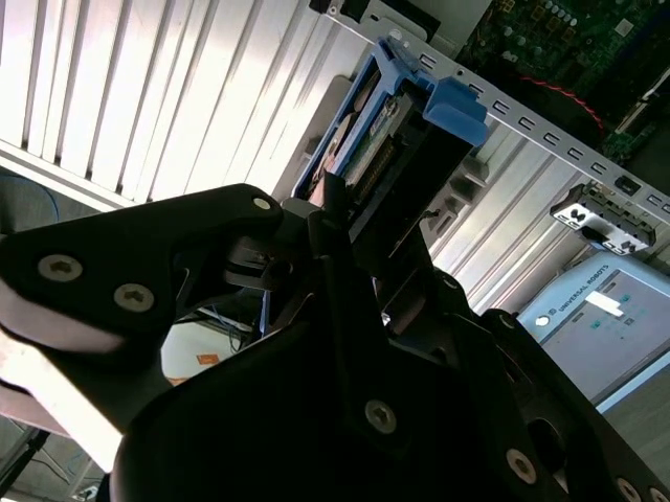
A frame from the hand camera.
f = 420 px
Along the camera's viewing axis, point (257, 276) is 11.0 centimeters out.
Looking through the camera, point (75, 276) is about 6.9 centimeters away.
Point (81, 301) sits 6.6 centimeters from the camera.
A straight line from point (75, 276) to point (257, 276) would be 4.7 centimeters long.
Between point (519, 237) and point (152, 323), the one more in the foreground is point (152, 323).
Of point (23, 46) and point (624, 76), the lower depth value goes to point (624, 76).
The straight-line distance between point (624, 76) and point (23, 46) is 60.9 centimeters.
